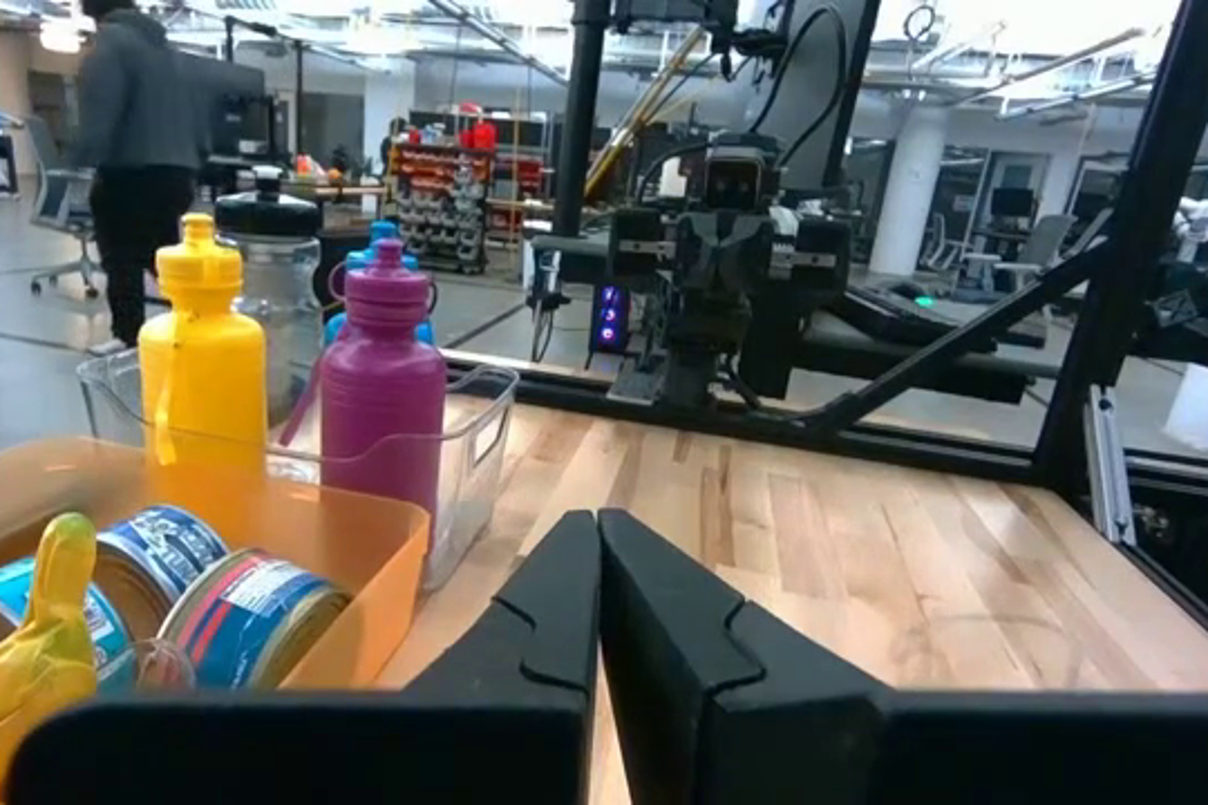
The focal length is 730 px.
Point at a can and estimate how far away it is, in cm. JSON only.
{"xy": [260, 607], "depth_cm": 26.6}
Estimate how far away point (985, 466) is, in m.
0.707
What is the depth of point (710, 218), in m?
0.572
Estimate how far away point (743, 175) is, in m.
0.582
